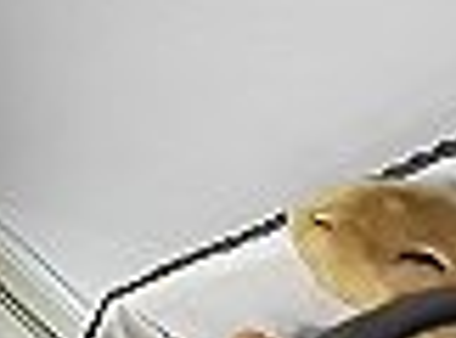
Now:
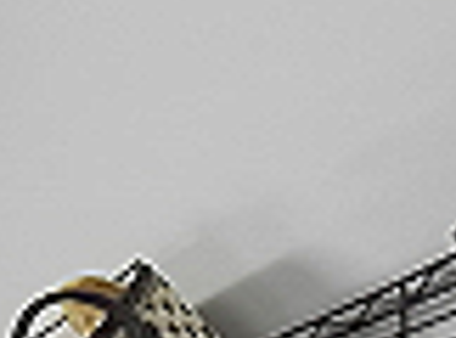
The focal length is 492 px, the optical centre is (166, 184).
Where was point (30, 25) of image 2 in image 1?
out of view
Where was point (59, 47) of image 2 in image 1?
out of view
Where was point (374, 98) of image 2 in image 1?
out of view
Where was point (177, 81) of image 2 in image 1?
out of view
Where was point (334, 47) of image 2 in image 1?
out of view
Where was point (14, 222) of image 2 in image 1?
[323, 3]
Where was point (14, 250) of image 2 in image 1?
[315, 44]
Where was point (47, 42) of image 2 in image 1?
out of view
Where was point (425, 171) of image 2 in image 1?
out of view
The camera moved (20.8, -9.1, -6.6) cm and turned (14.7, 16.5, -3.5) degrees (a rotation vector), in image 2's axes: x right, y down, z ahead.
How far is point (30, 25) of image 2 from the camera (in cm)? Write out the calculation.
In image 1: out of view, so can't triangulate
Depth by eye: about 47.1 cm
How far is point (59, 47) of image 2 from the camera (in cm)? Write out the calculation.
In image 1: out of view, so can't triangulate
Depth by eye: about 47.0 cm
